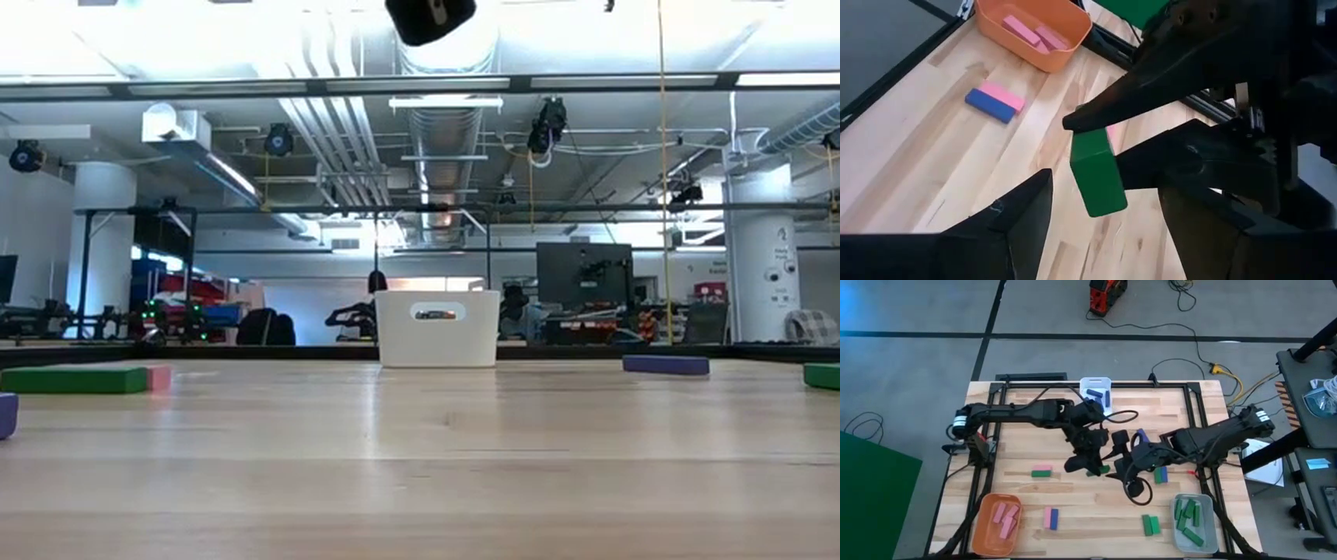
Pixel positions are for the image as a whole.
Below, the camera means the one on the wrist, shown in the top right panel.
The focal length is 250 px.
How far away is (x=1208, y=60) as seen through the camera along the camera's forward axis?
3.49 inches

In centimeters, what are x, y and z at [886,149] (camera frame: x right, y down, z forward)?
(-26.3, 1.5, 32.9)

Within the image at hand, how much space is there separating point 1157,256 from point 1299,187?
0.330m

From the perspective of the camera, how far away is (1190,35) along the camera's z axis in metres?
0.103

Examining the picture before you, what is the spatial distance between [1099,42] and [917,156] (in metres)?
0.420

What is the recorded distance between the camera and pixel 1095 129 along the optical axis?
0.339ft

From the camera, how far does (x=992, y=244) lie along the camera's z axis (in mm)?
51

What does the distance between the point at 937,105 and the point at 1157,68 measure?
381 millimetres

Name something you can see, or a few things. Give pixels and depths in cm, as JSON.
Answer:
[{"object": "green block", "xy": [1098, 175], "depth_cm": 8.5}]

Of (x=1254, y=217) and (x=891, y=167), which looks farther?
(x=891, y=167)

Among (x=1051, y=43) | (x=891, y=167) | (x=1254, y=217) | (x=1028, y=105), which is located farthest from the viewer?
(x=1051, y=43)

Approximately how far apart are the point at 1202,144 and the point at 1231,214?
5.8 cm

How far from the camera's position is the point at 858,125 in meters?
0.328

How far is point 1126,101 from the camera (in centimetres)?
9.9

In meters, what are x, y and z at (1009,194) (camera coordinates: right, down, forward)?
(-0.024, 0.018, 0.079)

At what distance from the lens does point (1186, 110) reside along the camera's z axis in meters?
0.620

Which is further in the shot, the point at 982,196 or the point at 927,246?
the point at 982,196

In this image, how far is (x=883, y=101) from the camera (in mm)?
354
